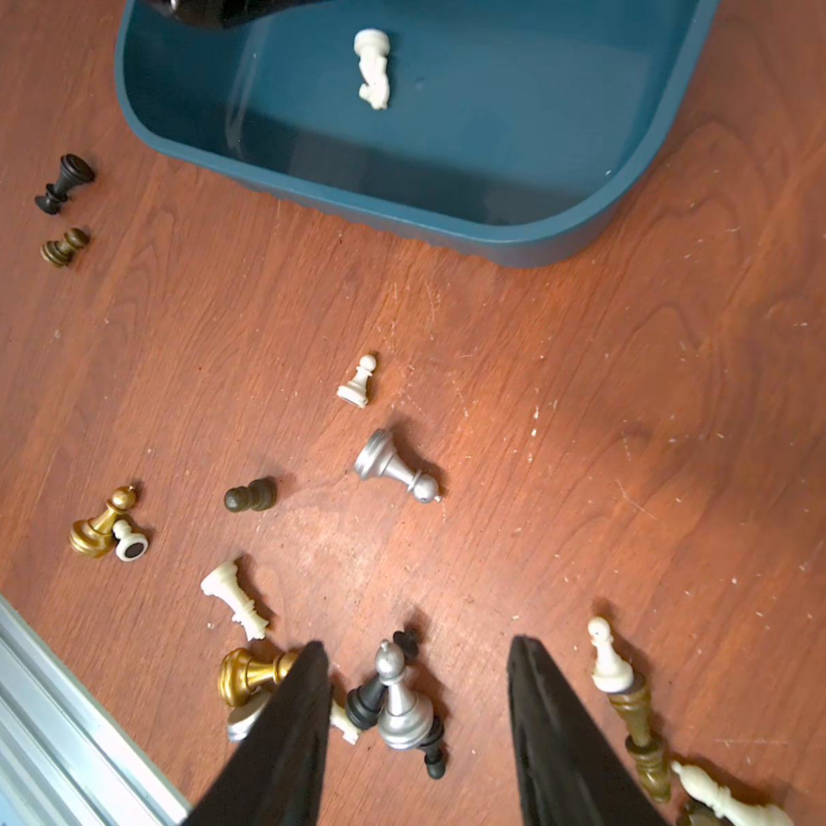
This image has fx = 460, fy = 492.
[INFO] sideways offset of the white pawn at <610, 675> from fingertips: right: 7.1 centimetres
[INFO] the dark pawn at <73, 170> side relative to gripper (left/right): left
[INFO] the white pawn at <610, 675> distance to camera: 18.2 centimetres
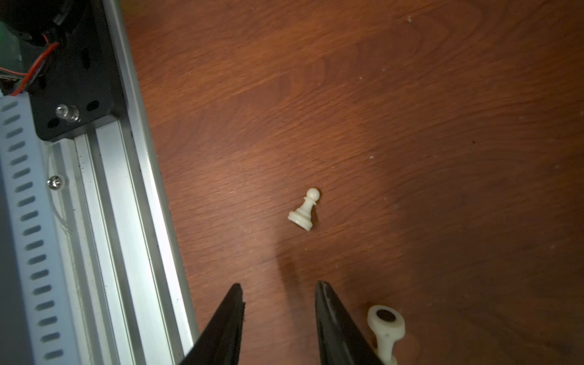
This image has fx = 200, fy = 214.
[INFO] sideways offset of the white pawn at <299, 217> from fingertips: right: 0.9 centimetres
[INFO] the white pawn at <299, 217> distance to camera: 12.7 centimetres
